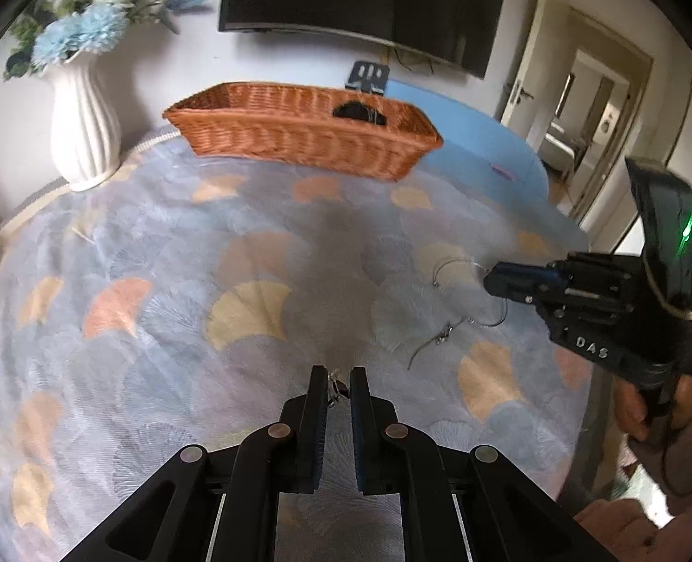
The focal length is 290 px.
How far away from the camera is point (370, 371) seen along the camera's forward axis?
14.4 centimetres

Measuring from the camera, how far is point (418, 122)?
1.007 feet

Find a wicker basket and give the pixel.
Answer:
(300,134)

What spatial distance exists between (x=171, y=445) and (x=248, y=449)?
71mm

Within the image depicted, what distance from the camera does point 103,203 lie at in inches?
8.11

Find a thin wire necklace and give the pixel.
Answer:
[444,333]

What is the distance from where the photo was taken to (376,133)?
0.735ft

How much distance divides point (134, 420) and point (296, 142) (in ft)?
0.844

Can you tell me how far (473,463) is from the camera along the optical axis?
0.059 m

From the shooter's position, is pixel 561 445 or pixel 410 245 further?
pixel 410 245

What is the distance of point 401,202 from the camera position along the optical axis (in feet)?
0.863

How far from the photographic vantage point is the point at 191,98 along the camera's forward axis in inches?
9.97

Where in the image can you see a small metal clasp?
(335, 386)

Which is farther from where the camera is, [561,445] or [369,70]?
[369,70]

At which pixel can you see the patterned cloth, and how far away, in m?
(169, 269), 0.167 m

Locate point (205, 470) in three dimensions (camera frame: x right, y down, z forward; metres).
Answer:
(-0.037, 0.049, 0.057)

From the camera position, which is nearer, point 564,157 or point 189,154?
point 189,154

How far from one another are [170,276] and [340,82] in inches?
22.93

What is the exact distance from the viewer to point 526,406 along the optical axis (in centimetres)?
13.9

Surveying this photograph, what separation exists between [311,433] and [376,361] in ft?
0.254

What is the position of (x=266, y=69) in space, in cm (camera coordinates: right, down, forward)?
(-13.7, -37.6, 39.1)
